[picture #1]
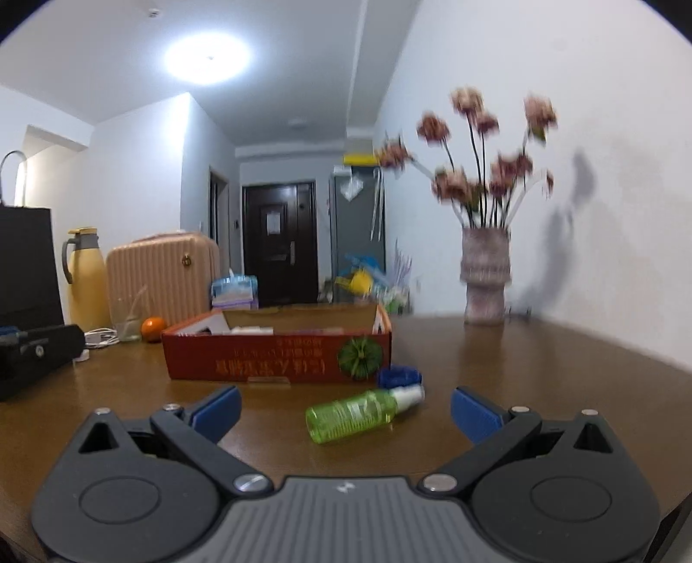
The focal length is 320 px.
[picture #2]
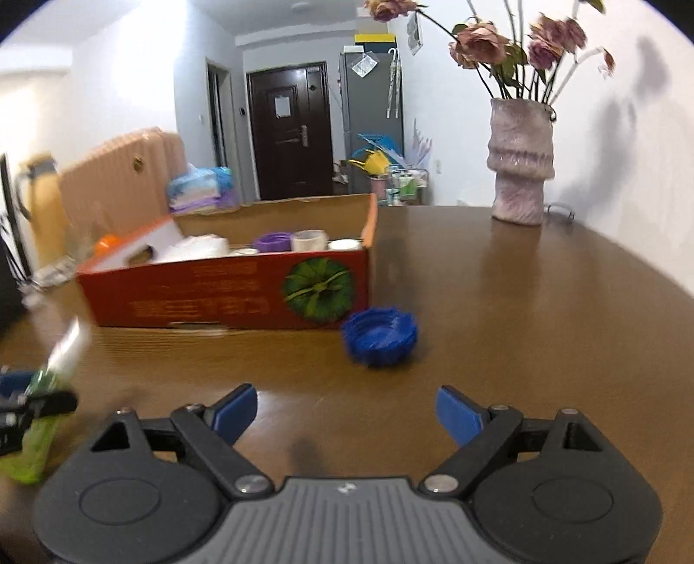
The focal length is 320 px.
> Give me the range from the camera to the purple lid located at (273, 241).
In camera coordinates, the purple lid located at (273, 241) has a depth of 43.6 centimeters.
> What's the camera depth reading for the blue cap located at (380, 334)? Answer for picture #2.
The blue cap located at (380, 334) lies at roughly 24.4 centimeters from the camera.
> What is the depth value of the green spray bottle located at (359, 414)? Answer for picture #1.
The z-distance from the camera to the green spray bottle located at (359, 414) is 29.0 centimeters.
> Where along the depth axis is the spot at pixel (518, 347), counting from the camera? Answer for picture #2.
The range from the camera to the spot at pixel (518, 347) is 23.3 centimeters.
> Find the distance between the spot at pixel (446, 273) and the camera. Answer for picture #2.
The distance between the lens and the spot at pixel (446, 273) is 36.1 centimeters.
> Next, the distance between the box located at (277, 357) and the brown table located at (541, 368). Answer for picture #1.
distance from the box located at (277, 357) to the brown table located at (541, 368) is roughly 38.8 centimeters
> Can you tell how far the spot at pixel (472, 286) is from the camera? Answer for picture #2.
In camera coordinates, the spot at pixel (472, 286) has a depth of 32.8 centimeters.
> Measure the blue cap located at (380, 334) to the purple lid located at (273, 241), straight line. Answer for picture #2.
In the real scene, the blue cap located at (380, 334) and the purple lid located at (273, 241) are separated by 26.1 centimeters, point to point.
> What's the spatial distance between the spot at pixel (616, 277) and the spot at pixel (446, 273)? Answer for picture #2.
As the crow flies, the spot at pixel (616, 277) to the spot at pixel (446, 273) is 26.4 centimeters.
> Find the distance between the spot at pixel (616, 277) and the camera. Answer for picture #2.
The camera's distance to the spot at pixel (616, 277) comes out to 33.6 centimeters.
